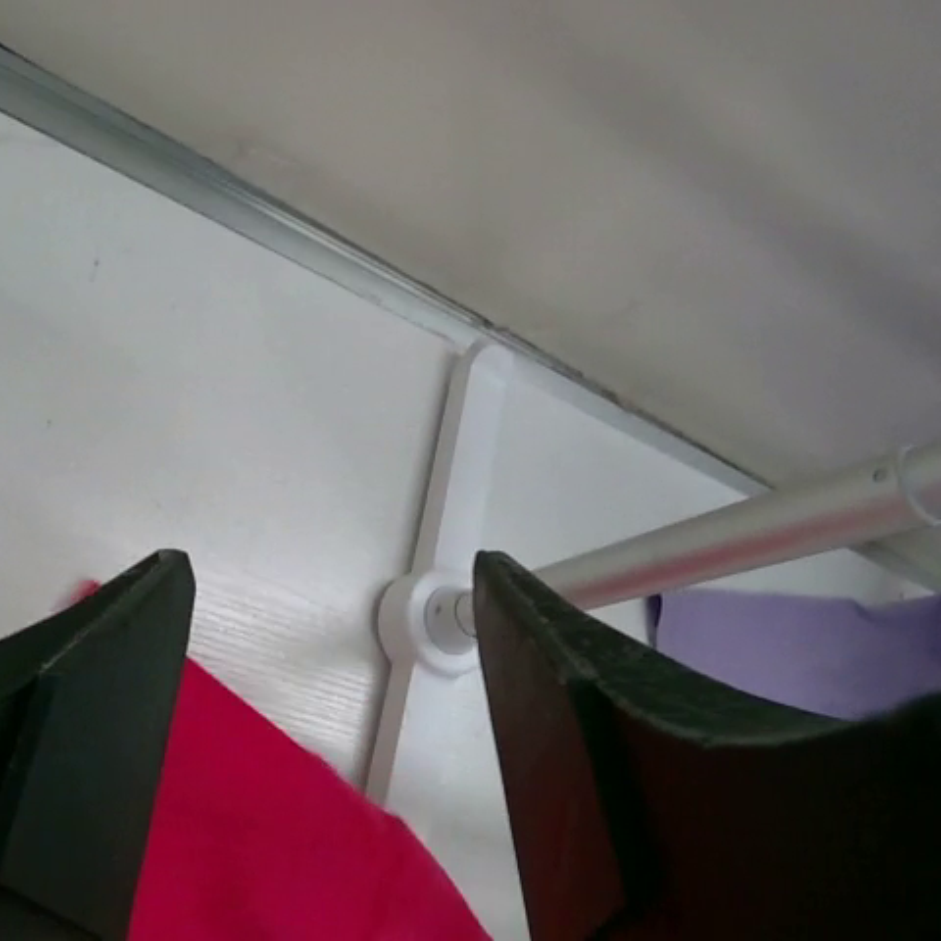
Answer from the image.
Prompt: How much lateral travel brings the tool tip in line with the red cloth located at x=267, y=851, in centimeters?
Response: Left by 3.4 cm

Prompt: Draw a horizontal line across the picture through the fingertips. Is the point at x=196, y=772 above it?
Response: No

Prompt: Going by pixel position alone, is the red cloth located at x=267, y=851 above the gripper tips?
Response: No

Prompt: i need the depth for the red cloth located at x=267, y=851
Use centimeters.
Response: 33.5 cm

